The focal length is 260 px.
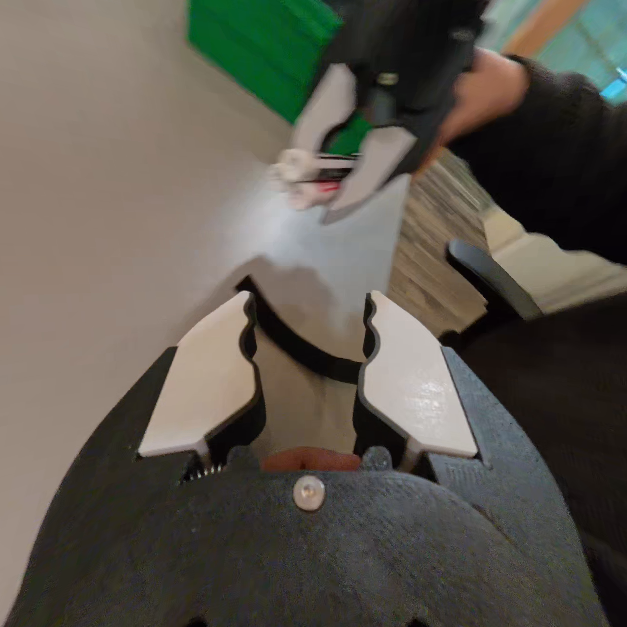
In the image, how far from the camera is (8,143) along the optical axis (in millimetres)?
175

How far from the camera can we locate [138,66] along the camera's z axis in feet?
0.93

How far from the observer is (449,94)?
0.17 metres

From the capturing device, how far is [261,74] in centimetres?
36.2

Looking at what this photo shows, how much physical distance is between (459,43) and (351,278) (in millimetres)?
192

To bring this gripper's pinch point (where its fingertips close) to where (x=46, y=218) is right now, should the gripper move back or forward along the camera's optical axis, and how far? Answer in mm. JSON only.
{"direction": "forward", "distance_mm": 21}

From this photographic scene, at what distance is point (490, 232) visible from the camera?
3.27 metres

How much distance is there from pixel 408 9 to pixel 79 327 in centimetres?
26.5

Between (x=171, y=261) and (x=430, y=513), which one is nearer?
(x=430, y=513)

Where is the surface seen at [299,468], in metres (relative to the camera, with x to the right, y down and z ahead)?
(-0.008, 0.094, 0.160)

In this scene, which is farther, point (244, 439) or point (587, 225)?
point (587, 225)

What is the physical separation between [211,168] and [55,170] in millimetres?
122

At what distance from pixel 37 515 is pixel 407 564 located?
0.15 meters

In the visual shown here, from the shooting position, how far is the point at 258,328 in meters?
0.21

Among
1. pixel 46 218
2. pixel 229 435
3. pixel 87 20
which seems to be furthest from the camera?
pixel 87 20

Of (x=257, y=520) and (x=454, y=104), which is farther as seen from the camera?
(x=454, y=104)

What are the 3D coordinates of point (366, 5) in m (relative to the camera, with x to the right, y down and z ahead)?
(0.033, -0.190, 0.162)

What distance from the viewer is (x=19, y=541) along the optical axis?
10.5 centimetres

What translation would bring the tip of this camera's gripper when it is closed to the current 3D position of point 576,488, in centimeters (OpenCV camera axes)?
(18.6, 13.1, 4.0)

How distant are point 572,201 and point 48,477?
0.47 metres

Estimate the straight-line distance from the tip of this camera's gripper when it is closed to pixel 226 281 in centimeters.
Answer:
9.7

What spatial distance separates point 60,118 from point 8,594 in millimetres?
289

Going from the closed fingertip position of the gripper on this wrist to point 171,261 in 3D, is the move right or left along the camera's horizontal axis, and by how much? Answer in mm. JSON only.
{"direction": "left", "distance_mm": 104}

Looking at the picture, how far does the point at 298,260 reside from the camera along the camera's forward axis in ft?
0.88

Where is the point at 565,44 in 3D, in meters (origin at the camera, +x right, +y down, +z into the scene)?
(3.721, -3.972, 3.890)

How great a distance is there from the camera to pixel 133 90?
261 mm

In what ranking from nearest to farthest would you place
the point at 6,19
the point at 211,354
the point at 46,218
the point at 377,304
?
the point at 211,354 < the point at 377,304 < the point at 46,218 < the point at 6,19
